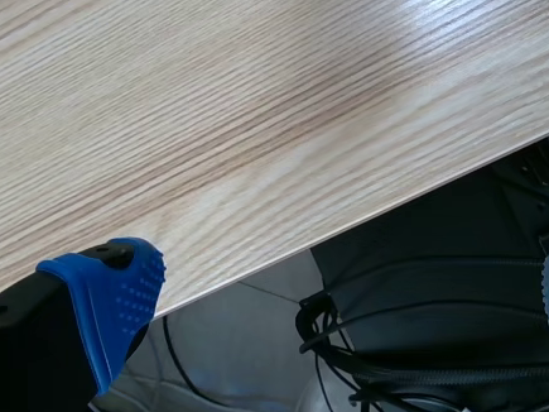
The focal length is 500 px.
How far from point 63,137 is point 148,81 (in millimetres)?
41

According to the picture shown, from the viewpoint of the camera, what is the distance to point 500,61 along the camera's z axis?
169 millimetres

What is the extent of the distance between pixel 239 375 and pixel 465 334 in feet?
1.984

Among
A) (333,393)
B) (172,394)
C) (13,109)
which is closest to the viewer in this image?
(13,109)

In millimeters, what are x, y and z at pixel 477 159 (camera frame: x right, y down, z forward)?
(71, -16, 169)

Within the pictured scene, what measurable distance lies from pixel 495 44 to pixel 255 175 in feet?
0.315

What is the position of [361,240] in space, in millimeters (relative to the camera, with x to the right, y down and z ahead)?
(70, 28, 393)

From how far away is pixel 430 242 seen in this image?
379 mm

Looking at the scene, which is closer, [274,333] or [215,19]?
[215,19]

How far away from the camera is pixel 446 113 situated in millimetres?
172

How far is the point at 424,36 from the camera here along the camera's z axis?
6.91 inches

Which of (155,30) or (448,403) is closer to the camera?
(155,30)

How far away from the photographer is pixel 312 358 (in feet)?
2.851

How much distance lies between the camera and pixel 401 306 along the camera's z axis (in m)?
0.381

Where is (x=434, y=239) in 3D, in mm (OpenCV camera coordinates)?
(125, 26, 379)

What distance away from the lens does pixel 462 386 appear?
1.180 ft

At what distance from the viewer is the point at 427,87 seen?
0.174m

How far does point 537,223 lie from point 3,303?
36.7cm

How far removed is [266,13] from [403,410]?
32.1 centimetres

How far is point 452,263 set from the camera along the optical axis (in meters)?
0.372

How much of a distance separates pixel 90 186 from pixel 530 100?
0.543ft

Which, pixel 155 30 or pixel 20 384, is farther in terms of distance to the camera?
pixel 155 30

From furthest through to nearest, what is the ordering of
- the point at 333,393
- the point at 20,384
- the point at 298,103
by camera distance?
the point at 333,393 > the point at 298,103 > the point at 20,384
